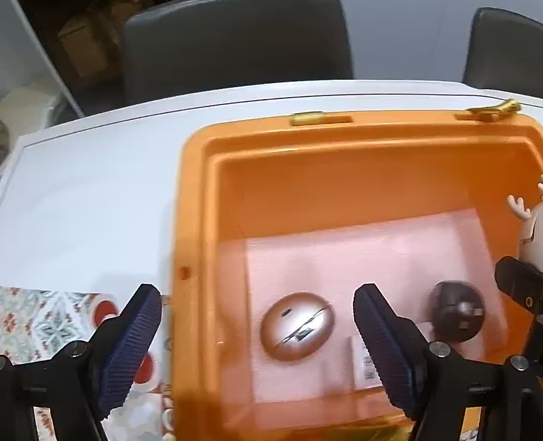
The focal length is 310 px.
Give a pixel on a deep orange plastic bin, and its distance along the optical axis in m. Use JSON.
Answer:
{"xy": [202, 219], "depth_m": 0.161}

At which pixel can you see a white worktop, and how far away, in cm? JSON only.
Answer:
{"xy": [78, 189], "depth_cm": 35.3}

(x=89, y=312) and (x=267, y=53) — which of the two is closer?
(x=89, y=312)

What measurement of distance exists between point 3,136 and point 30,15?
47.6 cm

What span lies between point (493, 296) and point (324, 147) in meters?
0.235

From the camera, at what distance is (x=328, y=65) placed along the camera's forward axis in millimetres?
453

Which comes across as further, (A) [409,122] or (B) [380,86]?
(B) [380,86]

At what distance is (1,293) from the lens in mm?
285

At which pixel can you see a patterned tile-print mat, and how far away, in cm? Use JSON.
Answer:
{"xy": [28, 313], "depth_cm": 27.4}

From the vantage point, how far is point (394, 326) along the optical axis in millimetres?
85

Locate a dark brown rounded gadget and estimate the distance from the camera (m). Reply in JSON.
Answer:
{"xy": [458, 310], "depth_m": 0.209}

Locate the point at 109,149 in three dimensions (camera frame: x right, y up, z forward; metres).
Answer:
(-0.230, 0.100, 0.382)

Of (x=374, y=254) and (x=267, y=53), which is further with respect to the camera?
(x=267, y=53)

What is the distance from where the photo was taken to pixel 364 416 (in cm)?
20.6

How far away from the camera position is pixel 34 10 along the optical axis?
0.538 m

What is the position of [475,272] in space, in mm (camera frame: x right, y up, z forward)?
(208, -55, 257)

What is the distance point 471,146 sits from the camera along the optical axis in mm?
190

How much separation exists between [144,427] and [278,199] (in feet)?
0.808

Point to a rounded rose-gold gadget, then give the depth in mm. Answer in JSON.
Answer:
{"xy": [299, 326], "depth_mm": 224}

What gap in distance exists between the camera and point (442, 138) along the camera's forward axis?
18.7 cm

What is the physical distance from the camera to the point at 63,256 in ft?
1.009

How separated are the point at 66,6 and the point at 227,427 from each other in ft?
3.956
